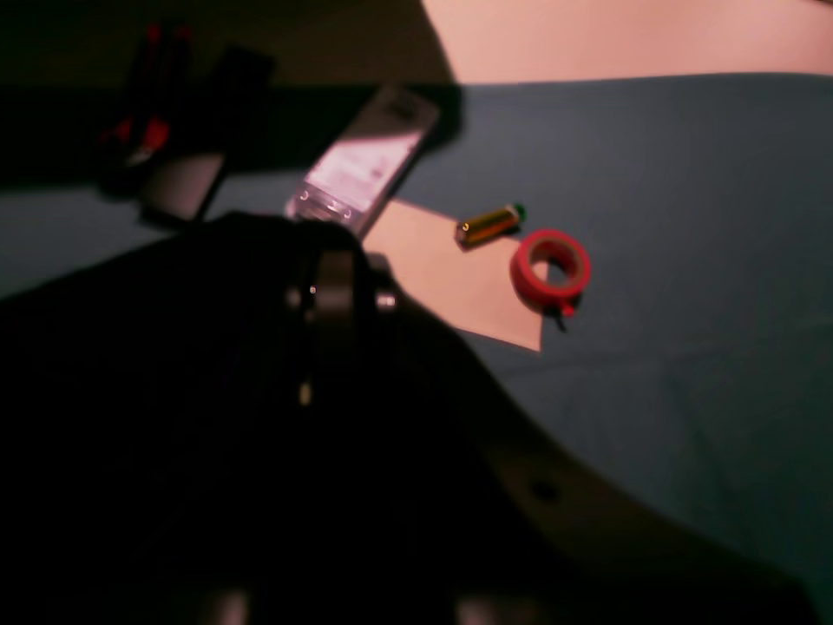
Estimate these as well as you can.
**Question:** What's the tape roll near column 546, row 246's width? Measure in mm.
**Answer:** 45 millimeters

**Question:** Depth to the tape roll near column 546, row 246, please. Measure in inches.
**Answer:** 11.6 inches

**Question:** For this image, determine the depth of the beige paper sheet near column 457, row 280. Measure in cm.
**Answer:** 29.1 centimeters

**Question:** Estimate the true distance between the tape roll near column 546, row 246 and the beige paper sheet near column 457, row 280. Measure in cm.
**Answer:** 6.0 centimeters

